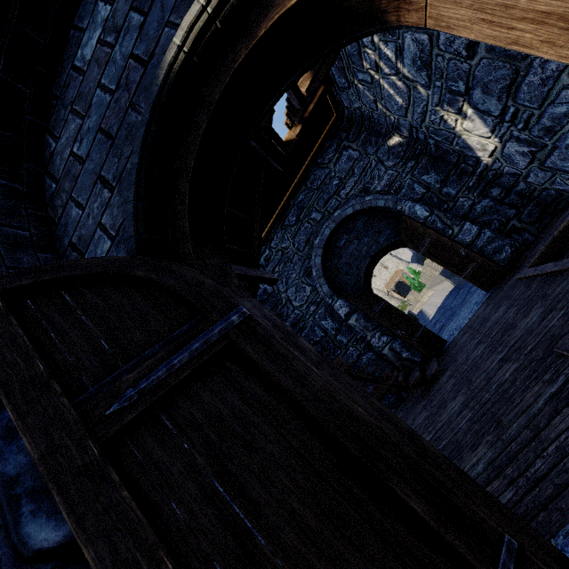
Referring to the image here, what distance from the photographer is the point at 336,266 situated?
8.56 meters

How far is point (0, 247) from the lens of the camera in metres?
1.64

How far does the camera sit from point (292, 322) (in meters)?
8.55

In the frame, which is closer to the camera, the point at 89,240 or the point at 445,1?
the point at 445,1

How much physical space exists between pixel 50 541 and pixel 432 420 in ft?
15.8

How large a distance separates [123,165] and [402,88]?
19.8 ft

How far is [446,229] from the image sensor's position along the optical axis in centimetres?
684

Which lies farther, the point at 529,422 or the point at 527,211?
the point at 527,211

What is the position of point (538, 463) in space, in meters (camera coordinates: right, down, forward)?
(1.74, 1.23, 1.95)

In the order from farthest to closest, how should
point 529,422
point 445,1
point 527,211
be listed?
point 527,211 > point 529,422 > point 445,1

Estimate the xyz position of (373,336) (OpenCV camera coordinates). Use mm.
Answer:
(2327, 1355, 7410)

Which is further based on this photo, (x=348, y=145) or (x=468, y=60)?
(x=348, y=145)

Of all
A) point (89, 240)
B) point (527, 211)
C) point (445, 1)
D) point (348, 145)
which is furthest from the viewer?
point (348, 145)

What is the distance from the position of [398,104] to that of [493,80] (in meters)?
2.23

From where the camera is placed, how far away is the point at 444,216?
6.87 m

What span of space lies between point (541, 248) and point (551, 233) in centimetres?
64

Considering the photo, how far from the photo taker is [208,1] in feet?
4.33

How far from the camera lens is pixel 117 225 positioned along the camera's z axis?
1689 mm

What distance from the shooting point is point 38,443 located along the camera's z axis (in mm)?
830

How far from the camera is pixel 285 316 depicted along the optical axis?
8641 millimetres

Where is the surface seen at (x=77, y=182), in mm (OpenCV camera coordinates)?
(-1360, -670, 1872)

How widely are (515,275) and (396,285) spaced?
2795 inches

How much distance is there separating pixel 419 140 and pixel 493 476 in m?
7.19
